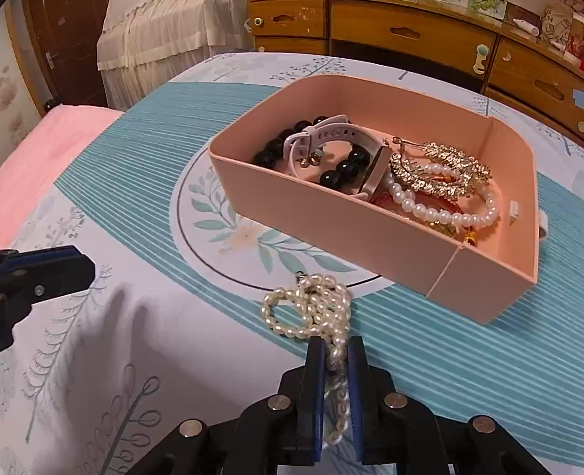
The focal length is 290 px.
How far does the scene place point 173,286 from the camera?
6.19 inches

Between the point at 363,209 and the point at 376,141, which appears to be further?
the point at 376,141

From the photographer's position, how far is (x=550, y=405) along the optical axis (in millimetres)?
83

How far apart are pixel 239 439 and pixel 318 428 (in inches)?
0.87

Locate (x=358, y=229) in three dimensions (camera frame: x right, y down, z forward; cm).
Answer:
(3.0, -0.4, 12.6)

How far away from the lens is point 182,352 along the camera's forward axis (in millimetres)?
132

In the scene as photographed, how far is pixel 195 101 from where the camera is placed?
0.31 m

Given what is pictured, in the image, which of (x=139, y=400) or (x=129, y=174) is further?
(x=129, y=174)

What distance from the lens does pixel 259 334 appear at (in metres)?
0.13

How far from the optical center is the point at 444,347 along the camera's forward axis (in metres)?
0.12

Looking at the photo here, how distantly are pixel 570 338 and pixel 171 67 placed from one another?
1.58 metres

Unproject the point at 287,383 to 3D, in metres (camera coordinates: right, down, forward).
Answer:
(-0.003, 0.048, 0.086)

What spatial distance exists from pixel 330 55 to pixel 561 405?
103.6 cm

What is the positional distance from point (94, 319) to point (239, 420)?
14.6cm

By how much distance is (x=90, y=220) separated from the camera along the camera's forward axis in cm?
21.2

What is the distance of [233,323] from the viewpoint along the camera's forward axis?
139 mm

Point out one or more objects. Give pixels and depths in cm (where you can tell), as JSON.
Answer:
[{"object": "tray", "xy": [367, 228], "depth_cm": 12.2}, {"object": "pearl necklace", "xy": [316, 308]}, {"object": "pink box", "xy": [419, 247], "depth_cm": 11.1}]

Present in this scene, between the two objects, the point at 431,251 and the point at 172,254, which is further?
the point at 172,254
